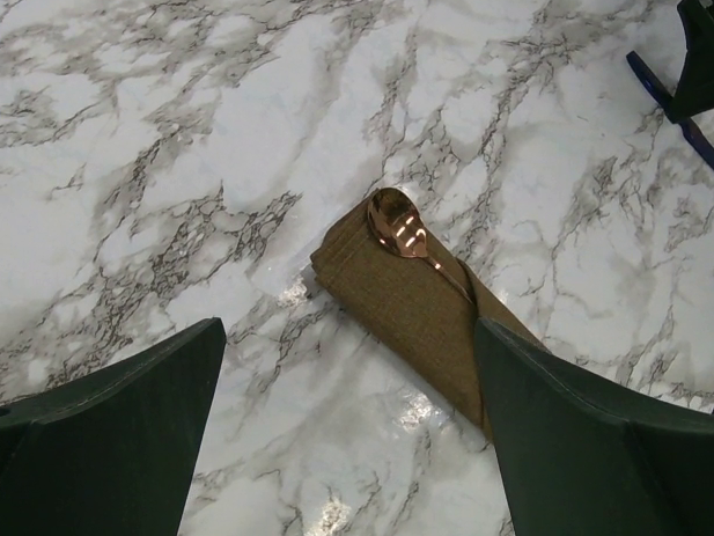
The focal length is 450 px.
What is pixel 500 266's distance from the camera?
36.9 cm

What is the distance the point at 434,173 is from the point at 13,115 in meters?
0.305

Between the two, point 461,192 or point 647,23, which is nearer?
point 461,192

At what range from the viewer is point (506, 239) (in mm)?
376

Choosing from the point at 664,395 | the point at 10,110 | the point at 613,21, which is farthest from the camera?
the point at 613,21

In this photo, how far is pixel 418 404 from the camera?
12.78 inches

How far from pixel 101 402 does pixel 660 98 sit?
21.97 inches

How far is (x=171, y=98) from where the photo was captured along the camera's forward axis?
33.8 cm

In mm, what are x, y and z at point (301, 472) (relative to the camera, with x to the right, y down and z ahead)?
(-36, 134, 295)

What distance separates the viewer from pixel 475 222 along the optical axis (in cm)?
37.3

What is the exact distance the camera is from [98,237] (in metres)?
0.302

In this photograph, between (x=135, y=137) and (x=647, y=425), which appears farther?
(x=135, y=137)

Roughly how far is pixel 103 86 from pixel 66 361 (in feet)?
0.639

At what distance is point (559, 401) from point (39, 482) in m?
0.088

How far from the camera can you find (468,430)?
1.078ft

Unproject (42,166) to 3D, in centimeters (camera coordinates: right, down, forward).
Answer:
(-21.0, -6.8, 30.5)

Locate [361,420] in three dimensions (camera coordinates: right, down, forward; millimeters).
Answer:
(3, 106, 312)

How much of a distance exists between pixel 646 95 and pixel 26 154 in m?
0.552

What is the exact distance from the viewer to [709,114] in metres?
0.476

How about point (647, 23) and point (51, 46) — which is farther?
point (647, 23)

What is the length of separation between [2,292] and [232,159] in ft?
0.551

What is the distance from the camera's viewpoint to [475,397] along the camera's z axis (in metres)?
0.308

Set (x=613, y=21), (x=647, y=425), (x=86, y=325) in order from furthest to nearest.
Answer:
(x=613, y=21) → (x=86, y=325) → (x=647, y=425)
